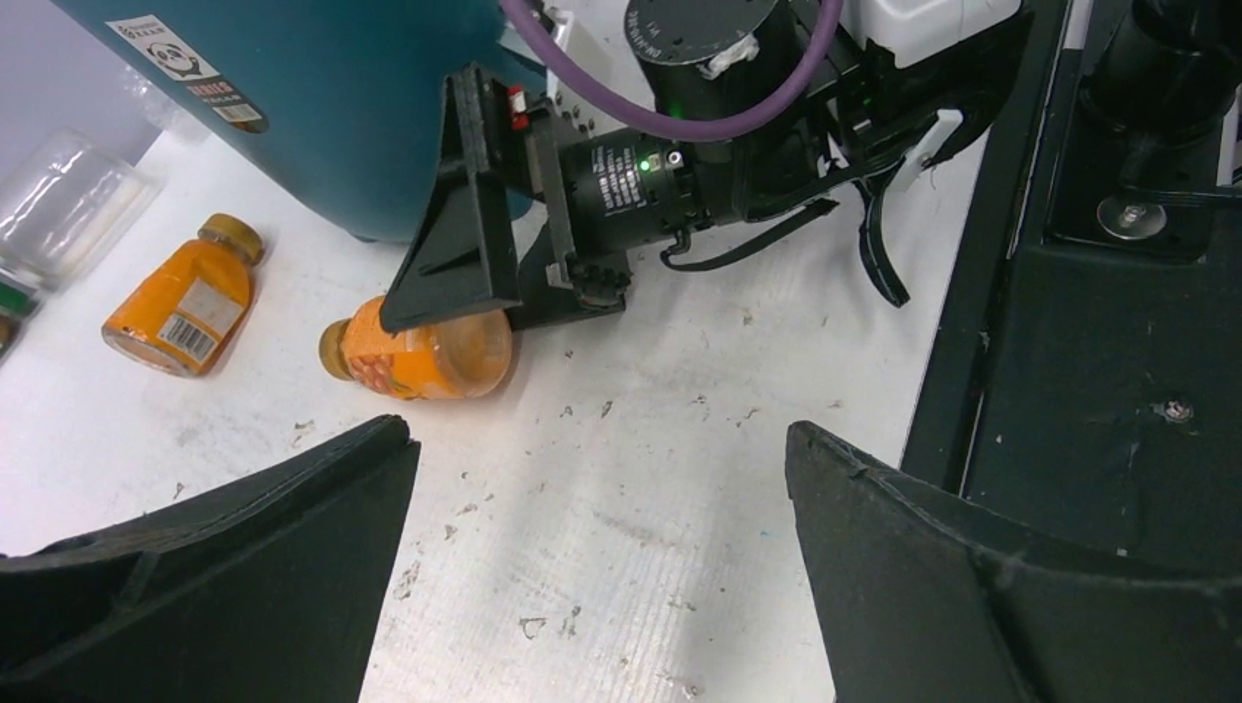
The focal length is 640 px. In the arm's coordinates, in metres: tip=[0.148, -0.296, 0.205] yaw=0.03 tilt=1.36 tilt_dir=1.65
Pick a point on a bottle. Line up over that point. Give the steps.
Bottle: pixel (441, 359)
Where the gripper would land: (702, 563)
Gap right in the image ≈ -0.123 m
Gap up in the image ≈ 0.098 m
Image right, in the arm's axes = (cos(yaw), sin(yaw)) = (cos(0.03), sin(0.03)) = (1.000, 0.030)
Image up, in the arm's axes = (-sin(yaw), cos(yaw)) = (-0.030, 1.000)
Move = gap right × image right + gap up × image up = -0.123 × (1.000, 0.030) + 0.098 × (-0.030, 1.000) = (-0.126, 0.094) m
Target = tip + move = (0.148, -0.296) + (-0.126, 0.094) = (0.022, -0.202) m
Distance to move = √((-0.126)² + 0.094²) = 0.157 m
Already lined up (within 0.02 m)? 0.157 ≥ 0.02, so no
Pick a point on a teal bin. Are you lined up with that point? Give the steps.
Teal bin: pixel (308, 76)
Where the gripper would land: (702, 563)
Gap right in the image ≈ -0.151 m
Gap up in the image ≈ 0.196 m
Image right, in the arm's axes = (cos(yaw), sin(yaw)) = (cos(0.03), sin(0.03)) = (1.000, 0.030)
Image up, in the arm's axes = (-sin(yaw), cos(yaw)) = (-0.030, 1.000)
Move = gap right × image right + gap up × image up = -0.151 × (1.000, 0.030) + 0.196 × (-0.030, 1.000) = (-0.157, 0.191) m
Target = tip + move = (0.148, -0.296) + (-0.157, 0.191) = (-0.009, -0.105) m
Distance to move = √((-0.157)² + 0.191²) = 0.247 m
Lined up (within 0.02 m)? 0.247 ≥ 0.02, so no
